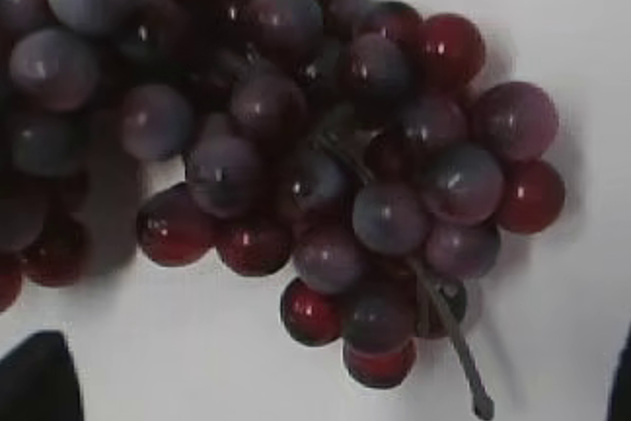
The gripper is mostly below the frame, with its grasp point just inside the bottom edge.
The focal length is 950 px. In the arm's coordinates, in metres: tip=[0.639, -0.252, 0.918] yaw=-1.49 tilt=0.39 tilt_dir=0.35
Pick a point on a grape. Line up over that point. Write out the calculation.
Grape: at (513, 115)
Spot straight below the gripper: (387, 295)
Error right in the image ≈ 0.028 m
Error up in the image ≈ 0.041 m
Image right, in the arm's axes = (cos(yaw), sin(yaw)) = (cos(-1.49), sin(-1.49)) = (0.081, -0.997)
Image up, in the arm's axes = (-sin(yaw), cos(yaw)) = (0.997, 0.081)
Move = error right × image right + error up × image up = 0.028 × (0.081, -0.997) + 0.041 × (0.997, 0.081) = (0.043, -0.025) m
Target = tip + move = (0.639, -0.252) + (0.043, -0.025) = (0.682, -0.277) m
Length of the move = √(0.043² + (-0.025)²) = 0.050 m
Already lined up (within 0.02 m)? 0.050 ≥ 0.02, so no
